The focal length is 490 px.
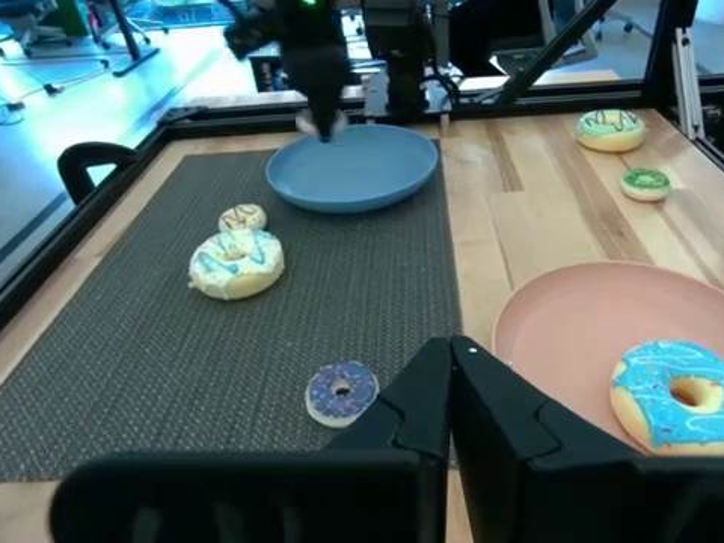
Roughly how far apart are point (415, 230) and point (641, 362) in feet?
0.870

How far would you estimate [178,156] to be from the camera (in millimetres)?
733

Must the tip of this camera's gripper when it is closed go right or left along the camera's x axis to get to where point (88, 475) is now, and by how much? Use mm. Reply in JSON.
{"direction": "left", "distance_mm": 40}

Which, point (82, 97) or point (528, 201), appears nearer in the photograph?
point (528, 201)

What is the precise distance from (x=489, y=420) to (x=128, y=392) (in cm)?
36.6

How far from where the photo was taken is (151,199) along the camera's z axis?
629 millimetres

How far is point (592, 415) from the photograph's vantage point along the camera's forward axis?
0.298 m

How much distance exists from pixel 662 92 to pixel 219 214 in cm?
64.4

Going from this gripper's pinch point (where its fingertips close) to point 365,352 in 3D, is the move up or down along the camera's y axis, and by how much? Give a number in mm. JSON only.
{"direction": "down", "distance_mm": 42}

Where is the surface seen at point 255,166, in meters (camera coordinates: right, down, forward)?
(-0.140, -0.140, 0.671)

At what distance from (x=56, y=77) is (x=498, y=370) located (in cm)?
529.6

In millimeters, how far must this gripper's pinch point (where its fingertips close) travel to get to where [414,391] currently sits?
33

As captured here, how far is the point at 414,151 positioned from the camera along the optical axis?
61.4cm

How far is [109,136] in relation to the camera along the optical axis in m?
3.363

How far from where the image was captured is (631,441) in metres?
0.277

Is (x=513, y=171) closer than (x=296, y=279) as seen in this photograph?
No

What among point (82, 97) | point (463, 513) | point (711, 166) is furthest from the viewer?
point (82, 97)

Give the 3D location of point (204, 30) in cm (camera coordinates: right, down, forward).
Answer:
(-155.4, -239.4, 503.1)

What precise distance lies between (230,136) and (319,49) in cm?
35.9

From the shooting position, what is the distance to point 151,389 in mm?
375

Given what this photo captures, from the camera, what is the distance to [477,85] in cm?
78.2

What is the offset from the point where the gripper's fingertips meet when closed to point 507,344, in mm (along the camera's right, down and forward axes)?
(85, 33, 237)

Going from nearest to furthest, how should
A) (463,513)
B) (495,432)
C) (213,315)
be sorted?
1. (495,432)
2. (463,513)
3. (213,315)

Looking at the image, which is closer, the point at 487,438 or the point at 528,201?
the point at 487,438

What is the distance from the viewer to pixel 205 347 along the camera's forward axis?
0.403m

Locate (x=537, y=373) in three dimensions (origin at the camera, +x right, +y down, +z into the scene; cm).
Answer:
(12.3, 7.1, 33.0)

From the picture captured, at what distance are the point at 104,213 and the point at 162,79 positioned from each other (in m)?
4.199
